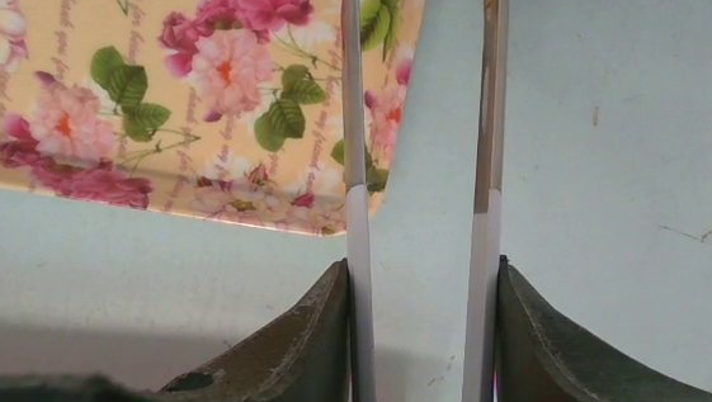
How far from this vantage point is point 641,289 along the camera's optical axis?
259 mm

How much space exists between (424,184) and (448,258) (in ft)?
0.12

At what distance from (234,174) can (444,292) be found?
0.11 meters

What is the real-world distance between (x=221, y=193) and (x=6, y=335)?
11.2 centimetres

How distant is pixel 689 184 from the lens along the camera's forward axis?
0.810 ft

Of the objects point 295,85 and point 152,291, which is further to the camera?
point 152,291

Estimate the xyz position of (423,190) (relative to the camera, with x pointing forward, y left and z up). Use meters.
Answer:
(0.244, -0.031, 0.004)

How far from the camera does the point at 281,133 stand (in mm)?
233

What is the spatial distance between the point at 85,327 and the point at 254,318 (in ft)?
0.23

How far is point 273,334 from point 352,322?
0.03 metres

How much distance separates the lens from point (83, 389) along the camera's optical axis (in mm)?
36

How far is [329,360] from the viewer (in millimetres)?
92

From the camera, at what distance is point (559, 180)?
24.5 centimetres

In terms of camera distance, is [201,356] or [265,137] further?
[201,356]

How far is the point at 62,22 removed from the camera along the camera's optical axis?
8.70 inches

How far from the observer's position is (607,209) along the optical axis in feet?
0.82

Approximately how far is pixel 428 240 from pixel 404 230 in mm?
12

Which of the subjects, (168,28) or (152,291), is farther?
(152,291)

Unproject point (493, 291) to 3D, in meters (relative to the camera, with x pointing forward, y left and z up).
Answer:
(0.123, -0.032, -0.021)

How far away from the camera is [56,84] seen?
8.92 inches

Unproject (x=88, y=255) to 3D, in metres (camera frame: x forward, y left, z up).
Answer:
(0.246, 0.111, -0.023)
